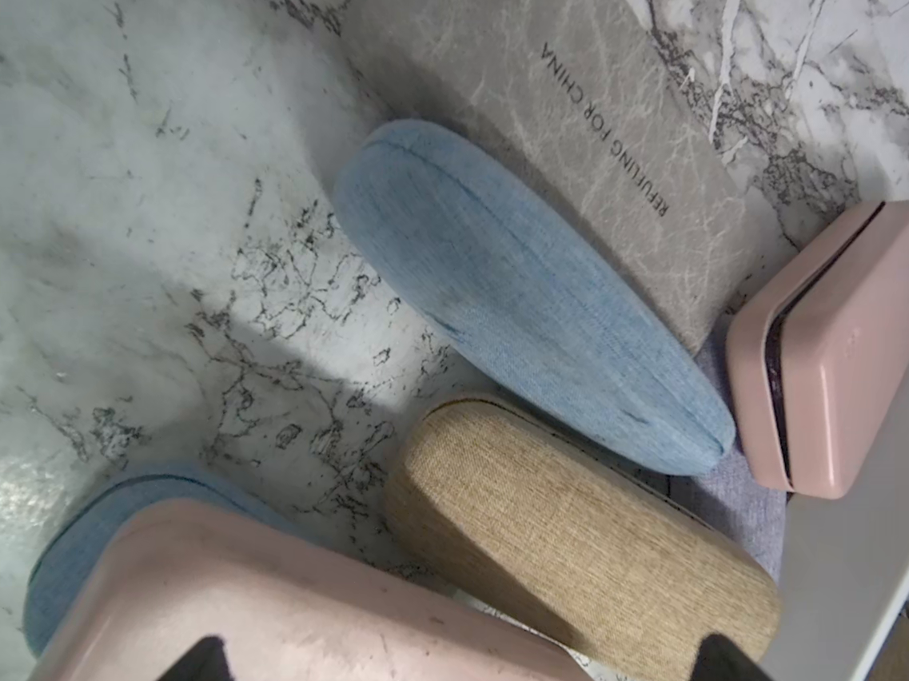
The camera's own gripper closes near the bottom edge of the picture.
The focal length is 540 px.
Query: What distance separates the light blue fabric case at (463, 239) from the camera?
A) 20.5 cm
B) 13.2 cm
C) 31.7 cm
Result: B)
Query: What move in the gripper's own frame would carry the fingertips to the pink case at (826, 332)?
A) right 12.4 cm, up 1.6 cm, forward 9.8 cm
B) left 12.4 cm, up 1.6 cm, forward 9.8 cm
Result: A)
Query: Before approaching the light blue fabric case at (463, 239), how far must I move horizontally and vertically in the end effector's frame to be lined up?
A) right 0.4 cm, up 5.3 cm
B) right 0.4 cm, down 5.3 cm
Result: A)
